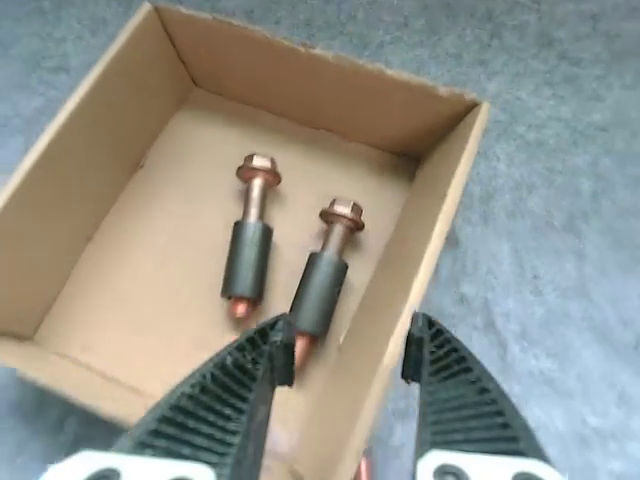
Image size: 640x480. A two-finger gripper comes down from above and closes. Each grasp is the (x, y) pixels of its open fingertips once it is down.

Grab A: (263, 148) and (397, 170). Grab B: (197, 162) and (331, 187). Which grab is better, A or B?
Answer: B

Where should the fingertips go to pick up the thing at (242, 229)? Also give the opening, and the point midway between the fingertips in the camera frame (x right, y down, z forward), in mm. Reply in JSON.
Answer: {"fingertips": [[210, 238], [297, 241]], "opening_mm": 40, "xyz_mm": [-35, 0, 205]}

